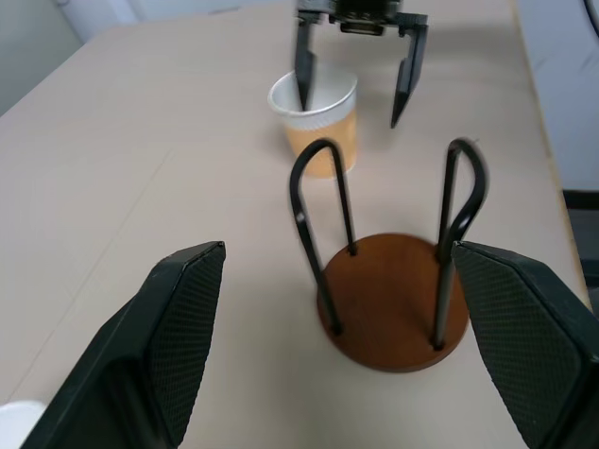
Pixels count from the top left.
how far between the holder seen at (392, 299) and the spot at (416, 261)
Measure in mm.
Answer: 35 mm
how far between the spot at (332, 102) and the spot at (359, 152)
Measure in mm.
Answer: 54 mm
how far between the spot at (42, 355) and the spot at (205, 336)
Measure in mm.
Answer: 296 mm
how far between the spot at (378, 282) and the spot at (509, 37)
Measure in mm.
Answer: 353 mm
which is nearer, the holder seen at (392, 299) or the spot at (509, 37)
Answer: the holder seen at (392, 299)
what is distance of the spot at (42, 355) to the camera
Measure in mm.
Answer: 300 mm
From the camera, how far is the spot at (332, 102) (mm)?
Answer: 332 mm
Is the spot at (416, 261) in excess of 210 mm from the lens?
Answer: yes
